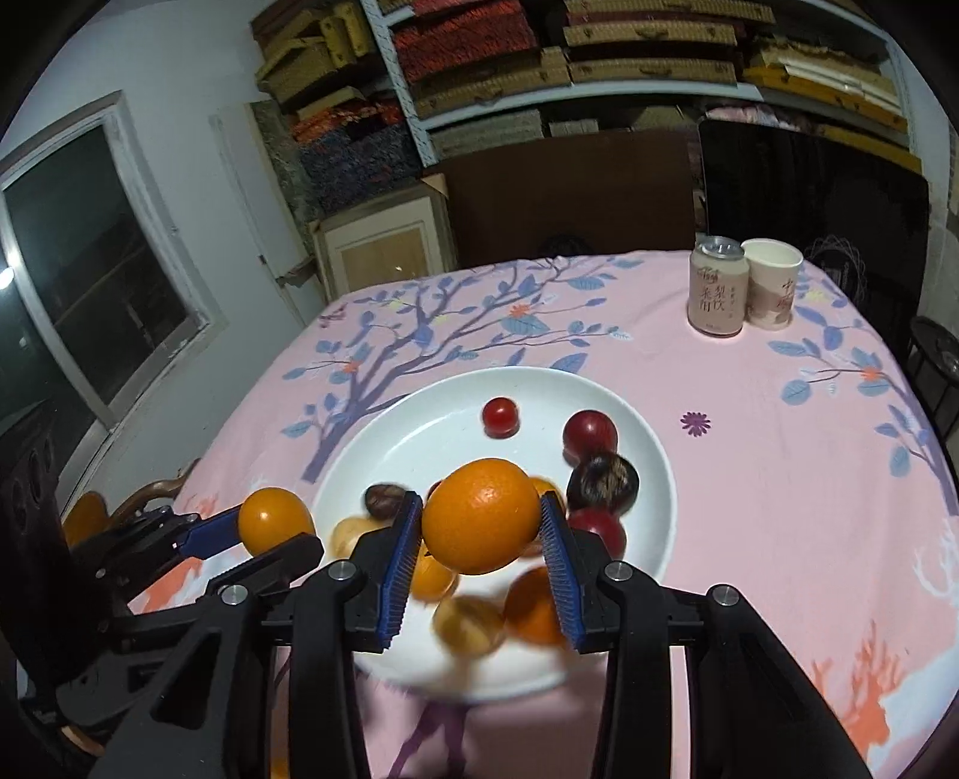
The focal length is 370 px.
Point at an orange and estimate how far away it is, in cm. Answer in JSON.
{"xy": [481, 514], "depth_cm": 10.7}
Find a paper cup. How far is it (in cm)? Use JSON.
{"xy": [772, 291], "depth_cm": 27.3}
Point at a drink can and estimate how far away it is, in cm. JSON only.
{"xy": [717, 294], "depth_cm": 29.2}
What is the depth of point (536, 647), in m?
0.169
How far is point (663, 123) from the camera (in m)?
0.812
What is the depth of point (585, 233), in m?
1.087
